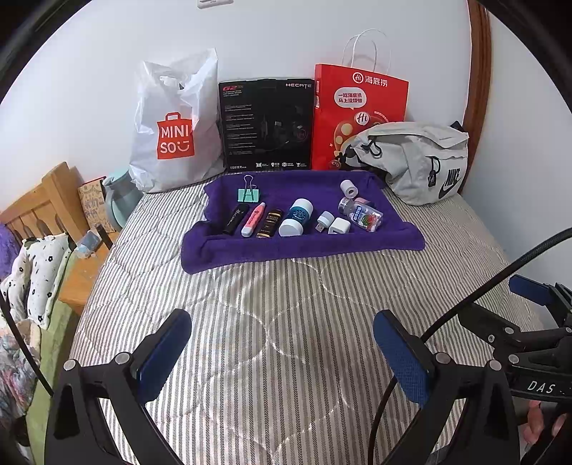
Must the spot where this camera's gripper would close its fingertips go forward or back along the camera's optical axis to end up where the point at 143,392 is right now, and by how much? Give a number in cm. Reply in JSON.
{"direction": "back", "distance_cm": 7.6}

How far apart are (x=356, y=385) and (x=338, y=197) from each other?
353 mm

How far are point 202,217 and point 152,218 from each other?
0.13 meters

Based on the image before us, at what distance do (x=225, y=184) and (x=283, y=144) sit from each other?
17.2cm

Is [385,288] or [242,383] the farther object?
[385,288]

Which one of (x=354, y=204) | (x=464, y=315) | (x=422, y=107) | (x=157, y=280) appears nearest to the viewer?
(x=464, y=315)

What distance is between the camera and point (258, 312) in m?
0.27

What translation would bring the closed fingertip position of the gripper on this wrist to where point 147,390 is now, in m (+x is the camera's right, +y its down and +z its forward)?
(-0.050, 0.018, -0.073)

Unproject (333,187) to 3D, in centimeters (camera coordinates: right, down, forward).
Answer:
(11.1, -13.3, 46.1)

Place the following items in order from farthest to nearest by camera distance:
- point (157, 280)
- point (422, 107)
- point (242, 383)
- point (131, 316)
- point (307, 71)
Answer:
point (422, 107) → point (307, 71) → point (157, 280) → point (131, 316) → point (242, 383)

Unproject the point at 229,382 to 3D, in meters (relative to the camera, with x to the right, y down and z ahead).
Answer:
(-0.058, 0.149, 0.204)

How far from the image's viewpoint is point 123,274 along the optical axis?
0.31 meters

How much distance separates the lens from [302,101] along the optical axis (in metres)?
0.41

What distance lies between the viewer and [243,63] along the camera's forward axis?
38.4cm

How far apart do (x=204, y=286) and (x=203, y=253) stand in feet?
0.16

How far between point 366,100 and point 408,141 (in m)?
0.14

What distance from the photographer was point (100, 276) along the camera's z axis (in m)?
0.30

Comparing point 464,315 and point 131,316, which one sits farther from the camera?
point 131,316

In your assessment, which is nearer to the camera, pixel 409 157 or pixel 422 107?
pixel 409 157

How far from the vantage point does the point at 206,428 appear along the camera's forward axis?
16.3 centimetres

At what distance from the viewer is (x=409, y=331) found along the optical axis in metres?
0.24

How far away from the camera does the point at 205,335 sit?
0.24m

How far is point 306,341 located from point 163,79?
22.37 inches

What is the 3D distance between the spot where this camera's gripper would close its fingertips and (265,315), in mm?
147

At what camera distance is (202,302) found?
0.919ft

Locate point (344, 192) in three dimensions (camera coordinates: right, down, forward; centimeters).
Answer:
(12.8, -11.4, 43.3)

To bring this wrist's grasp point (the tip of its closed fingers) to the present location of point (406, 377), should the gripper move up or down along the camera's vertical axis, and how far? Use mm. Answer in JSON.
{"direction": "down", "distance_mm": 18}
